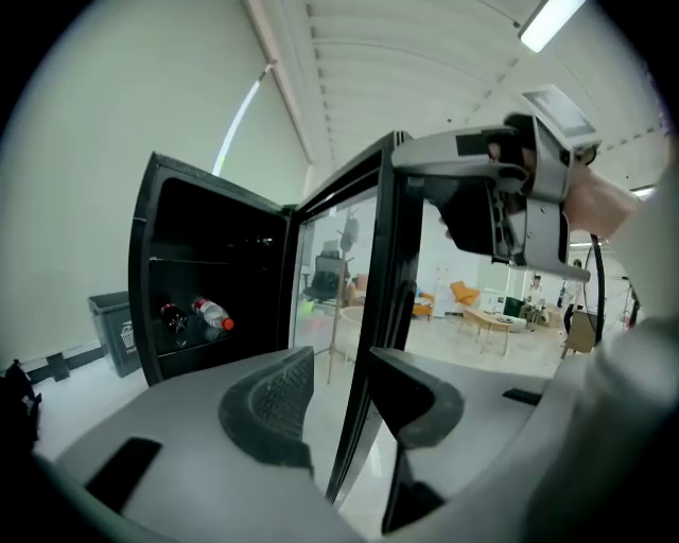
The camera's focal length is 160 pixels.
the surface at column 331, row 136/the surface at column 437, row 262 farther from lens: The surface at column 437, row 262.
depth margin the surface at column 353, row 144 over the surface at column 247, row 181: 1.18m.
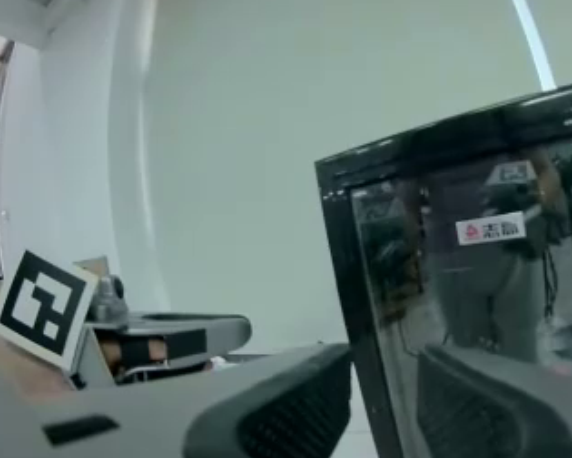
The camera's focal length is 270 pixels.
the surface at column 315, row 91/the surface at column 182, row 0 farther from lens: The surface at column 182, row 0.
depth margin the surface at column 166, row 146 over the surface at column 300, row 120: 0.32m.
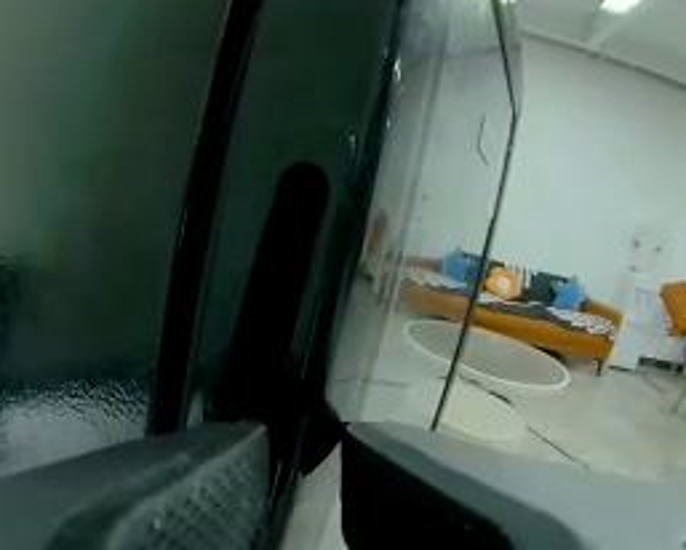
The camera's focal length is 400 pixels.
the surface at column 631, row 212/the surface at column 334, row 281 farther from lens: The surface at column 631, row 212.
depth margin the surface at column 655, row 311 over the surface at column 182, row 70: 3.12m.
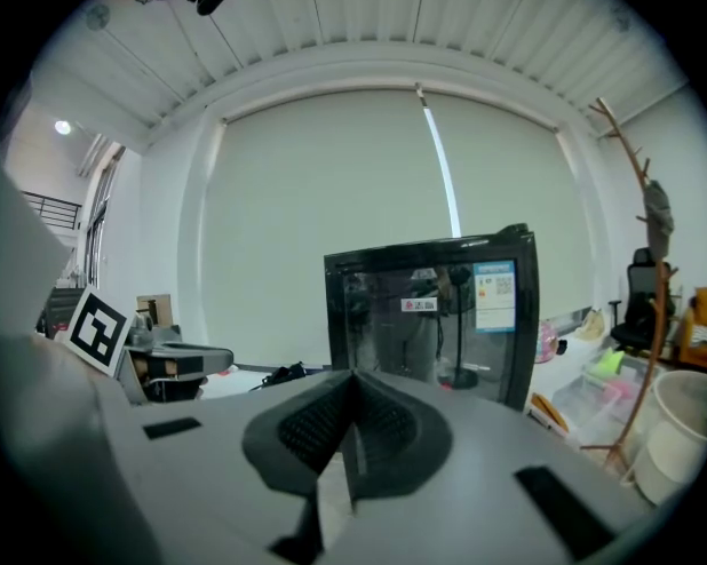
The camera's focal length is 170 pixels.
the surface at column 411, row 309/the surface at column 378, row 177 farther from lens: The surface at column 378, row 177.
